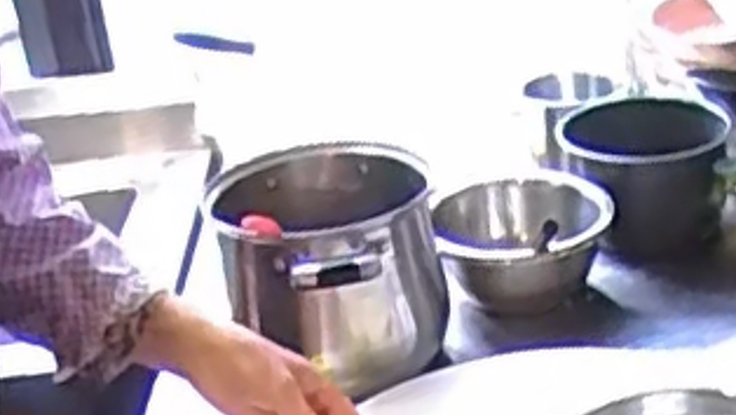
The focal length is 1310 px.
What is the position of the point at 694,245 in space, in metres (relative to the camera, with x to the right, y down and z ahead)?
(0.344, 0.039, 1.354)

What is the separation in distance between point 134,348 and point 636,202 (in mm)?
564

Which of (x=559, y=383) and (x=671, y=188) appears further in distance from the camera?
(x=671, y=188)

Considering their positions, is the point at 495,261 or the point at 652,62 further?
the point at 652,62

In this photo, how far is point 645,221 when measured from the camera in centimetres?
131.4

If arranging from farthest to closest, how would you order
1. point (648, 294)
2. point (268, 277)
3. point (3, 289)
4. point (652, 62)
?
point (652, 62), point (648, 294), point (268, 277), point (3, 289)

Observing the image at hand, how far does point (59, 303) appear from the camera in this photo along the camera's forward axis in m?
0.933

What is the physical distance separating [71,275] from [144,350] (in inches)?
2.96

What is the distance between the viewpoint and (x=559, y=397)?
110.2cm

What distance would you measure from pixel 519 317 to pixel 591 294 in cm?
8.3

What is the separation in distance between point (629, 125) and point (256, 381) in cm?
52.5

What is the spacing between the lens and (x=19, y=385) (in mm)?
1167

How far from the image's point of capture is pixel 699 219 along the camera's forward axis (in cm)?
133.0

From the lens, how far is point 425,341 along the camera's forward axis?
1.130 metres

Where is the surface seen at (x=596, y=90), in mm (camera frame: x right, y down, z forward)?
(260, -134, 1480)

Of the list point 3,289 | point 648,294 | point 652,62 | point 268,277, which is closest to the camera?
point 3,289

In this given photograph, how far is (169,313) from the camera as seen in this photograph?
37.02 inches

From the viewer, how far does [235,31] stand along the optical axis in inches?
65.50

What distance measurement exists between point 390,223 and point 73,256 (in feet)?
0.873

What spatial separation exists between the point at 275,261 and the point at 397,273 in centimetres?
10.1

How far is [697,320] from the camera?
119.7cm

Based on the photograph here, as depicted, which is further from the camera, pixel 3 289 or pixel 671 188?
pixel 671 188

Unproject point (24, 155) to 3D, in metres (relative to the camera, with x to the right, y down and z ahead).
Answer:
(-0.250, -0.038, 1.002)
